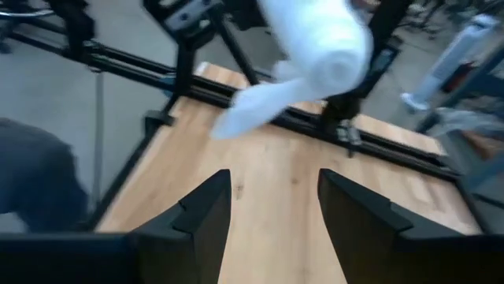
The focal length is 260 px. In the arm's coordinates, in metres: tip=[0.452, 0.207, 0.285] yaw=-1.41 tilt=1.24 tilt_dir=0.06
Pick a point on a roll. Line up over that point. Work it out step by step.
Roll: at (323, 39)
Going straight down, the gripper lands: below the picture
Gap right in the picture ≈ 0.002 m
Gap up in the picture ≈ 0.027 m
Picture right, in the arm's axes = (cos(yaw), sin(yaw)) = (cos(-1.41), sin(-1.41)) = (0.160, -0.987)
Picture up, in the arm's axes = (-sin(yaw), cos(yaw)) = (0.987, 0.160)
Move = gap right × picture right + gap up × picture up = 0.002 × (0.160, -0.987) + 0.027 × (0.987, 0.160) = (0.027, 0.002) m
New position = tip + move = (0.452, 0.207) + (0.027, 0.002) = (0.479, 0.209) m
Distance to move = √(0.027² + 0.002²) = 0.027 m
Lined up before moving (within 0.02 m)? 0.027 ≥ 0.02, so no
